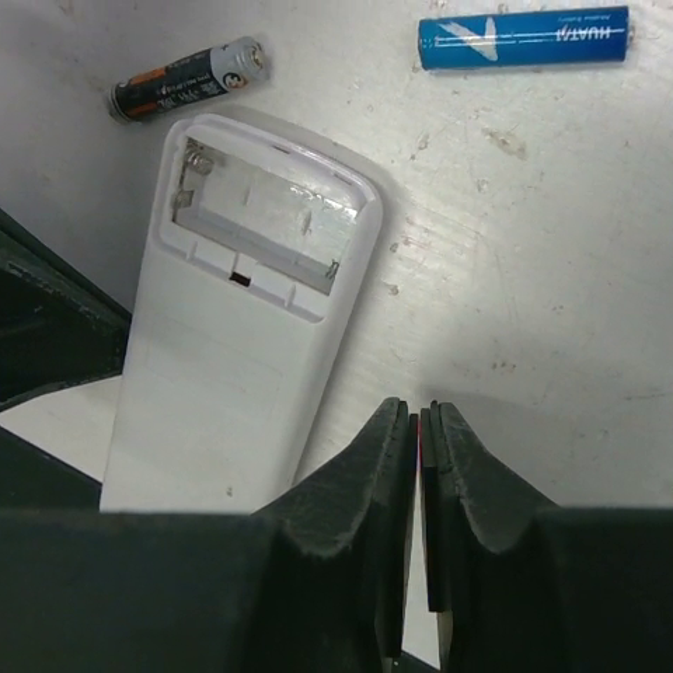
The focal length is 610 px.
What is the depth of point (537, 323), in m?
0.150
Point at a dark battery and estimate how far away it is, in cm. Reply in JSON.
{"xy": [216, 70], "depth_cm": 14.0}
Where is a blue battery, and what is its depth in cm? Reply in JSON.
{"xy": [571, 35], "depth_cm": 11.9}
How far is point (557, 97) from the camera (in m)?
0.132
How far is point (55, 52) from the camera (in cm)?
15.9
